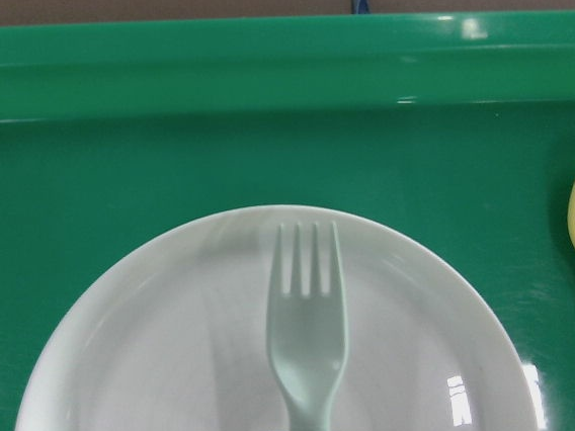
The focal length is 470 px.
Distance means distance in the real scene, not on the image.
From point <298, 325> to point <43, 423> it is 96 mm.
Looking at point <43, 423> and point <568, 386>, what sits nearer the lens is point <43, 423>.
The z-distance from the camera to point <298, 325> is 162 mm.
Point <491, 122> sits 196 mm from the camera.
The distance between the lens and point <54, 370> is 162 mm.
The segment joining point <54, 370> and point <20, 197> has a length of 68 mm.
